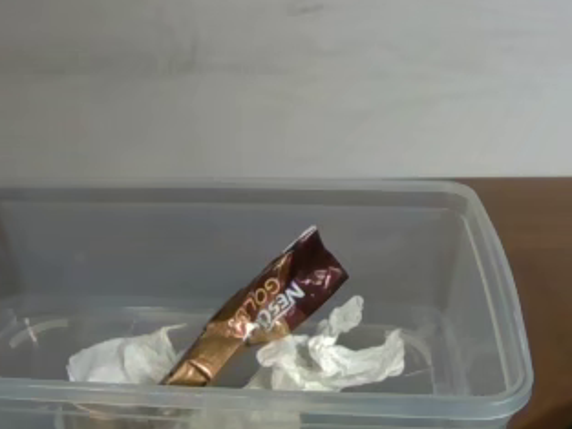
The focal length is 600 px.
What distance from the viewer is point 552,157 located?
1.965ft

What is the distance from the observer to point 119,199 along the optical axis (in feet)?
1.255

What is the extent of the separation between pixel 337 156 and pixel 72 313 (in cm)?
31.0

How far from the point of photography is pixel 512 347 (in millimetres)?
219

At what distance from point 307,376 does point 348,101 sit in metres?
0.345

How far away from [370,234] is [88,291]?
20.5 centimetres

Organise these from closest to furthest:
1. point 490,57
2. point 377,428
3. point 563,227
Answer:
point 377,428 < point 563,227 < point 490,57

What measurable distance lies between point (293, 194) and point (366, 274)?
71mm

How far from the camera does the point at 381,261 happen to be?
37.0 cm

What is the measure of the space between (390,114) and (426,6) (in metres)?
0.104

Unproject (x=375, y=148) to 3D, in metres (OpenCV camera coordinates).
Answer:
(0.093, -0.067, 0.611)

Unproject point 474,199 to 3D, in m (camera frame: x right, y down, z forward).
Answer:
(0.104, -0.008, 0.324)

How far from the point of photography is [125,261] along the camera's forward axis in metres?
0.407

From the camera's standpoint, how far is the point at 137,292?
0.422 meters

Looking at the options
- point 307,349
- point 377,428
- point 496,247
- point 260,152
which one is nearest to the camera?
point 377,428

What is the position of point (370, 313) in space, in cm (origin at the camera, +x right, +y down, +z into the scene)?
(5.6, 6.6, 38.8)

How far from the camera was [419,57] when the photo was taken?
1.861 ft

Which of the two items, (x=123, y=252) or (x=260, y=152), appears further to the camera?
(x=260, y=152)

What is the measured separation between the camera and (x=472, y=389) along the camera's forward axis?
0.311 meters

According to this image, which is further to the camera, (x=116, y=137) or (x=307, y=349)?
(x=116, y=137)

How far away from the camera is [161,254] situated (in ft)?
1.309

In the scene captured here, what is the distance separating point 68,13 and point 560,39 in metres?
0.458

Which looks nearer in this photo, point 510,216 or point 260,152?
point 510,216
